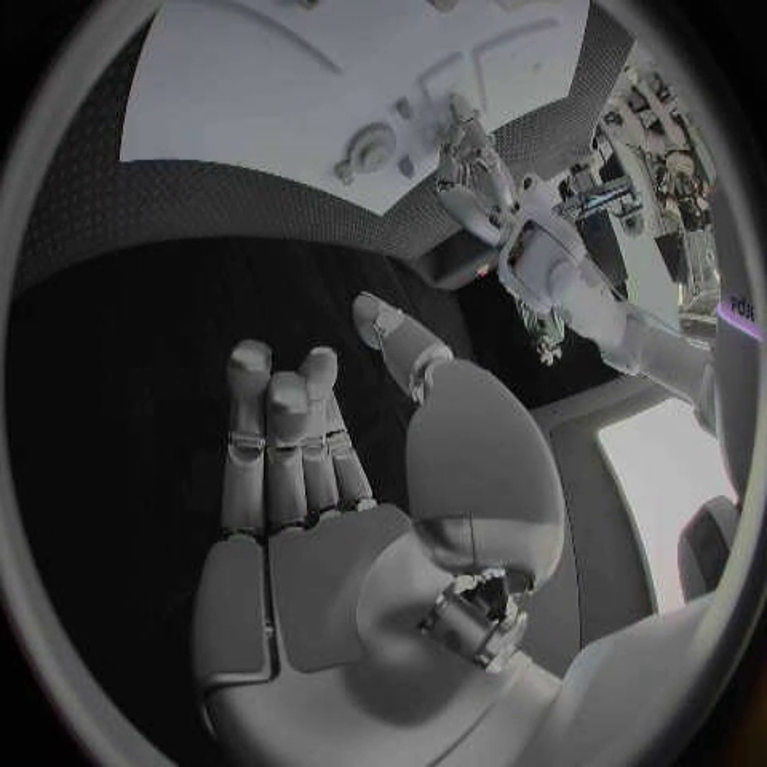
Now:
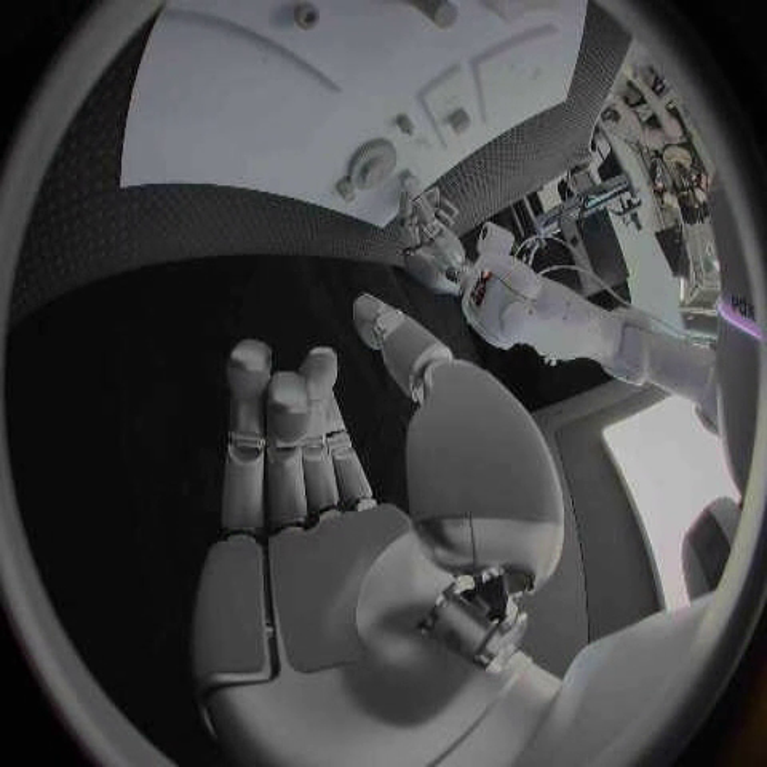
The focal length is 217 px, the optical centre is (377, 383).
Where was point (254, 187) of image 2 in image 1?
[253, 167]
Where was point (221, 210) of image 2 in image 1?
[219, 189]
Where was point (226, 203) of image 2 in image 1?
[224, 182]
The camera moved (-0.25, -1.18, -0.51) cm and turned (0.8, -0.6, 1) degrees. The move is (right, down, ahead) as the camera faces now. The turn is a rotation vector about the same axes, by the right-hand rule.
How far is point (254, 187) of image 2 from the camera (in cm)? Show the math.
Match in image 1: (253, 167)
Lens distortion: too large to triangulate
Depth by eye: about 16.4 cm
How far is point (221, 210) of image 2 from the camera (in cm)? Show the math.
Match in image 1: (219, 189)
Lens distortion: too large to triangulate
Depth by eye: about 16.0 cm
